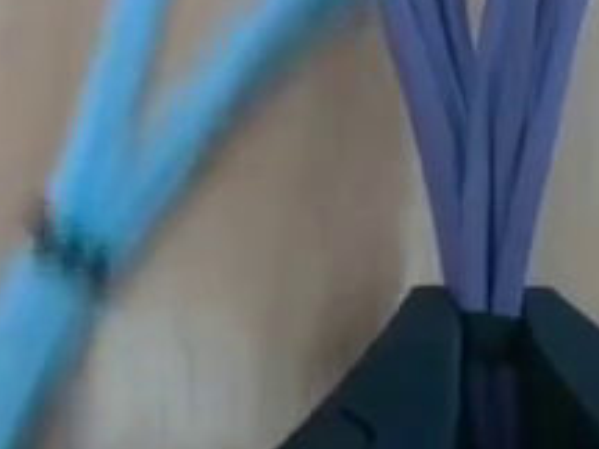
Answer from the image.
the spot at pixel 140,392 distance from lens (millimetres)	132
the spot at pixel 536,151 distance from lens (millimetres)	99
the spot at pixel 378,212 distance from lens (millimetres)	134
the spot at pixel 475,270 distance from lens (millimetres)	97
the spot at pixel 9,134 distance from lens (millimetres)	144
